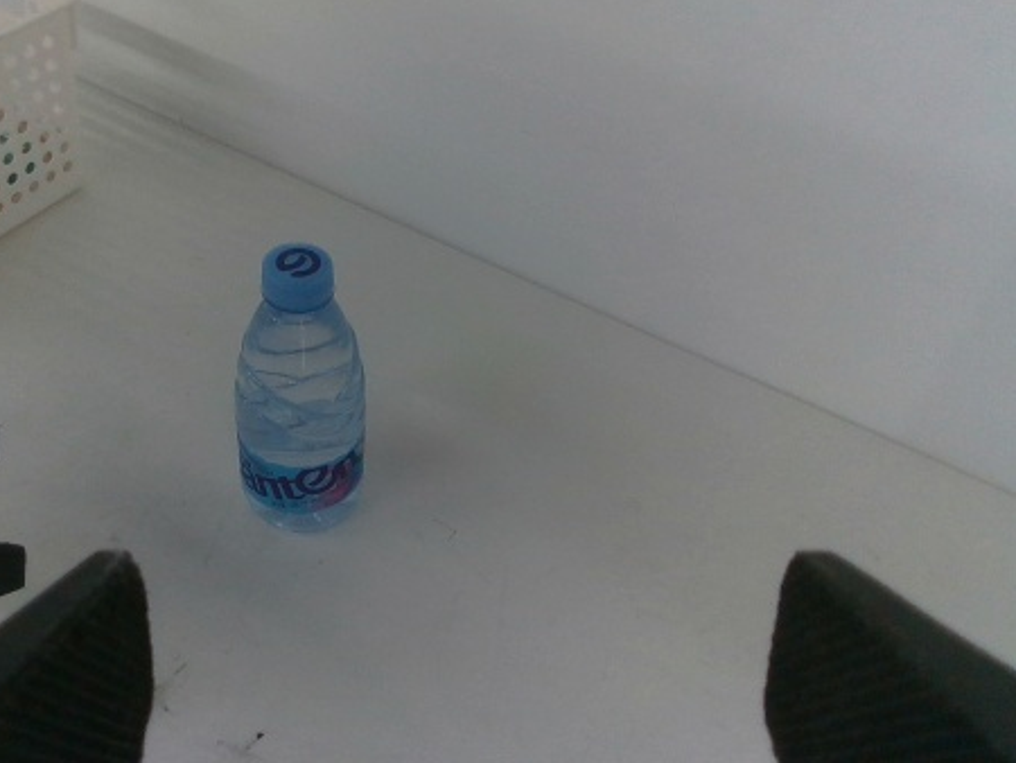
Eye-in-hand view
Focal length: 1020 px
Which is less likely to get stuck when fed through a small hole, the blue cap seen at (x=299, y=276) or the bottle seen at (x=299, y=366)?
The blue cap

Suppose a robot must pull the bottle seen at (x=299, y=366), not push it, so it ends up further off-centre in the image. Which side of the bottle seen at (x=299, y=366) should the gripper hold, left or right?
Left

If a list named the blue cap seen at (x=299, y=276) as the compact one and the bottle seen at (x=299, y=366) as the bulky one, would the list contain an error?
No

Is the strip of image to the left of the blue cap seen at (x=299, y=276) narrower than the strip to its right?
Yes

